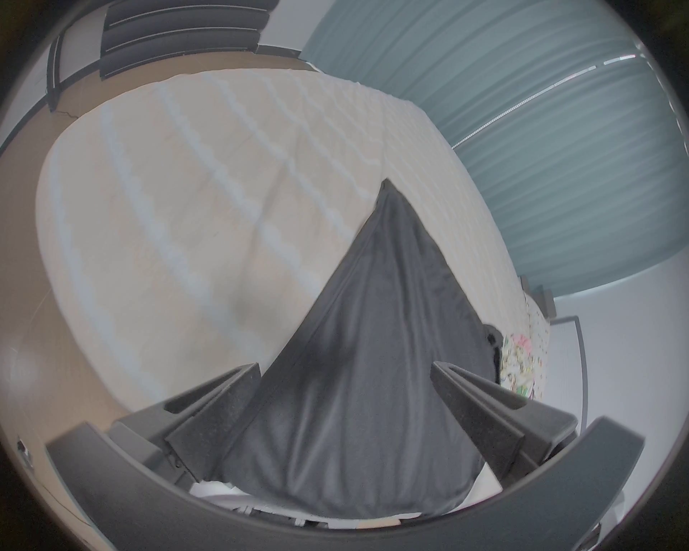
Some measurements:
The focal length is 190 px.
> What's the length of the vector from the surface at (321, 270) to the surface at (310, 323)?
Measured point to point, the surface at (321, 270) and the surface at (310, 323) are 2.0in apart.
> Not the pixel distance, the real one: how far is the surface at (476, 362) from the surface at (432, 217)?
distance from the surface at (476, 362) to the surface at (432, 217) is roughly 12.6in
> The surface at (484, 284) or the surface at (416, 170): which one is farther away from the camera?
As for the surface at (484, 284) and the surface at (416, 170), the farther away is the surface at (484, 284).
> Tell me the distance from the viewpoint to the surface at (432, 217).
The surface at (432, 217) sits 14.0in from the camera.
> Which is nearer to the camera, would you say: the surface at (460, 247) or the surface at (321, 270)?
In the depth comparison of the surface at (460, 247) and the surface at (321, 270), the closer one is the surface at (321, 270).
